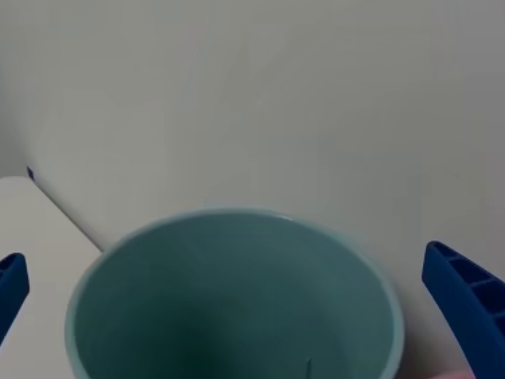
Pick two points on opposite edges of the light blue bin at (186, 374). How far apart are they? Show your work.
Real span ≈ 13.8 cm
Opposite edges: (74, 374), (396, 374)
Span in pixels = 396 - 74 = 322 px
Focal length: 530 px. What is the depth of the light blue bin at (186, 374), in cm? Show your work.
Depth = focal length × real span / span in pixels = 530 × 13.8 / 322 = 22.7 cm
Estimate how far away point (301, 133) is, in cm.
32.9
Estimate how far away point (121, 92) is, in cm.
50.8
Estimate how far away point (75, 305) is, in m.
0.264
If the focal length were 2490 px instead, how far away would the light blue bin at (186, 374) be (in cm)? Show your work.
Depth = focal length × real span / span in pixels = 2490 × 13.8 / 322 = 106.7 cm
